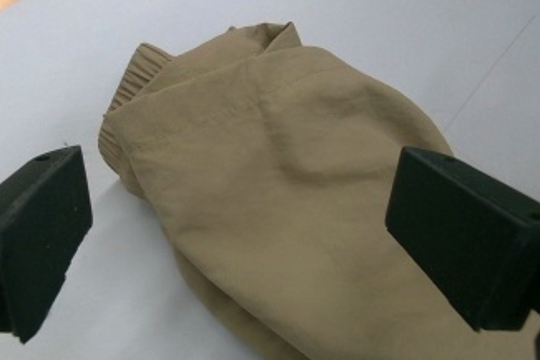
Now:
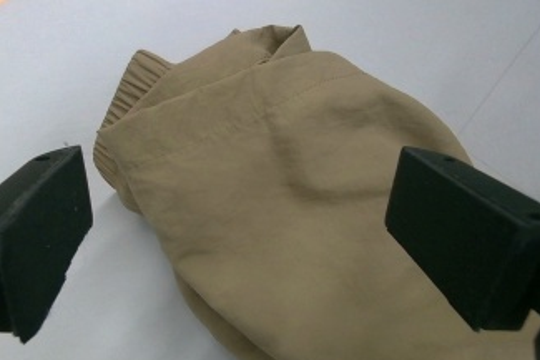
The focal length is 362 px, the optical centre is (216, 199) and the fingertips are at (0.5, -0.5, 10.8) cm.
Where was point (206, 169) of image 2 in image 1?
[204, 150]
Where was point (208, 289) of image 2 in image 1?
[208, 263]
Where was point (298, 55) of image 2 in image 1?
[289, 49]
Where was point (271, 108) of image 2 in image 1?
[264, 96]
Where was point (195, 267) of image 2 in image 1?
[194, 241]
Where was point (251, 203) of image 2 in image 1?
[246, 183]
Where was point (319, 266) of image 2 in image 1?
[309, 243]
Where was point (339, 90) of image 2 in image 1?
[327, 81]
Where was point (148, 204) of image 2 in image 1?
[150, 182]
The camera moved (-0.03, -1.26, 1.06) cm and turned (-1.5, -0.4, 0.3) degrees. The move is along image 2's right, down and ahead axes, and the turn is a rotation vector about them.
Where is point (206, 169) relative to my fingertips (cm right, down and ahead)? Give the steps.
Match in image 1: (204, 150)
Lens distortion: small
Without the rotation = (204, 150) rotated by (1.5, 0.4, -0.3) degrees = (206, 140)
Parallax in y = 140 - 169 = -29 px
Pixels from centre = 140 - 199 = -59 px
Depth = (focal length * move down - pixels from centre * move ahead) / parallax = (362 * (-1.26) - (-59) * 1.06) / (-29) = (-456.12 - (-62.54)) / (-29) = -393.58 / (-29) = 13.6 cm
Right of the camera = (x - centre x) * depth / focal length = (206 - 216) * 13.6 / 362 = -0.4 cm
Down from the camera = (y - centre y) * depth / focal length = (169 - 199) * 13.6 / 362 = -1.1 cm
Offset = (right, down, depth) - fingertips = (-0.4, -1.1, 13.6) - (0.5, -0.5, 10.8) = (-0.9, -0.6, 2.8) cm
Between the fingers? no
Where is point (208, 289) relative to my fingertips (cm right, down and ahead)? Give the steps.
Match in image 1: (208, 263)
Lens distortion: small
Without the rotation = (208, 263) rotated by (1.5, 0.4, -0.3) degrees = (211, 253)
Parallax in y = 253 - 289 = -36 px
Pixels from centre = 253 - 199 = 54 px
Depth = (focal length * move down - pixels from centre * move ahead) / parallax = (362 * (-1.26) - 54 * 1.06) / (-36) = (-456.12 - 57.24) / (-36) = -513.36 / (-36) = 14.3 cm
Right of the camera = (x - centre x) * depth / focal length = (208 - 216) * 14.3 / 362 = -0.3 cm
Down from the camera = (y - centre y) * depth / focal length = (289 - 199) * 14.3 / 362 = 3.6 cm
Offset = (right, down, depth) - fingertips = (-0.3, 3.6, 14.3) - (0.5, -0.5, 10.8) = (-0.8, 4.1, 3.5) cm
Between the fingers? no
